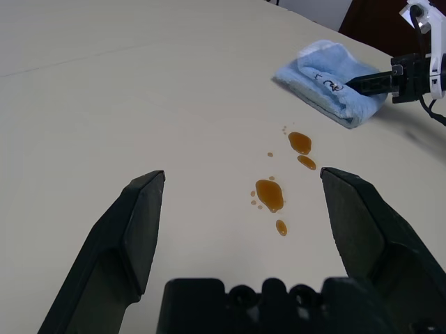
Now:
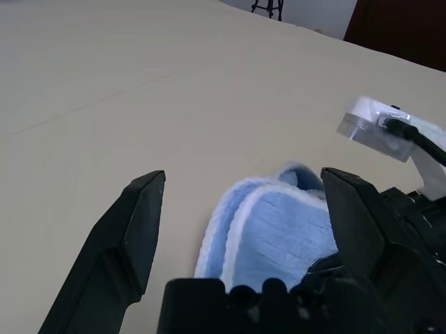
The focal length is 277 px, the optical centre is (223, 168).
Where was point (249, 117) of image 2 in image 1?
[233, 95]
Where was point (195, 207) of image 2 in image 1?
[172, 171]
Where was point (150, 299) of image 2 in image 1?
hidden
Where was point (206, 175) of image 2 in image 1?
[185, 144]
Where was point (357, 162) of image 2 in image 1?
[329, 146]
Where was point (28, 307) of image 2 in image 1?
[5, 244]
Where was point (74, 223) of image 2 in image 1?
[54, 174]
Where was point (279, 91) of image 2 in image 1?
[265, 73]
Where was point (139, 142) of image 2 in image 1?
[123, 107]
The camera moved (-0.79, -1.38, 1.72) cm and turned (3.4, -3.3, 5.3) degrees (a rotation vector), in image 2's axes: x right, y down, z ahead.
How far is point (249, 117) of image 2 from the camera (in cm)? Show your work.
In image 1: (233, 95)
Lens distortion: small
With the camera's turn undone = (233, 95) rotated by (-3.4, 3.3, -5.3) degrees = (243, 111)
Shift in x = 243 - 249 = -6 px, too small to triangulate
Depth by eye ≈ 39.9 cm
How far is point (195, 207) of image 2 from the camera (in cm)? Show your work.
In image 1: (172, 171)
Lens distortion: small
With the camera's turn undone = (172, 171) rotated by (-3.4, 3.3, -5.3) degrees = (189, 191)
Shift in y = 191 - 207 = -16 px
Pixels from centre = 191 - 168 = 23 px
Depth = (focal length · move down - pixels from centre · move ahead) / shift = (277 · (-1.38) - 23 · 1.72) / (-16) = (-382.26 - 39.56) / (-16) = -421.82 / (-16) = 26.4 cm
